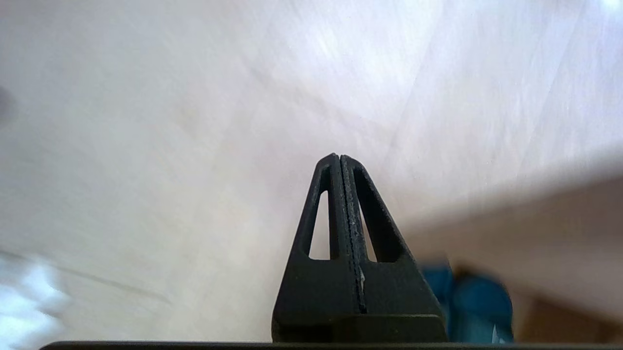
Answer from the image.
> Would the surface at 376,138 be more than 30 centimeters from the camera in this shot?
yep
> How far away does the surface at 100,237 sit from the point where this was shot?
approx. 37.4 centimeters
> How far is the surface at 243,179 from where the picture was taken?
approx. 39.8 centimeters
> Give the depth of the surface at 149,276 relative to the camera.
approx. 38.1 centimeters
> please estimate depth for the surface at 399,15
approx. 43.7 centimeters
> I'm wondering how far the surface at 149,276 is from the surface at 376,138.
approx. 34.1 centimeters
> What is the depth value of the surface at 229,85?
approx. 39.8 centimeters
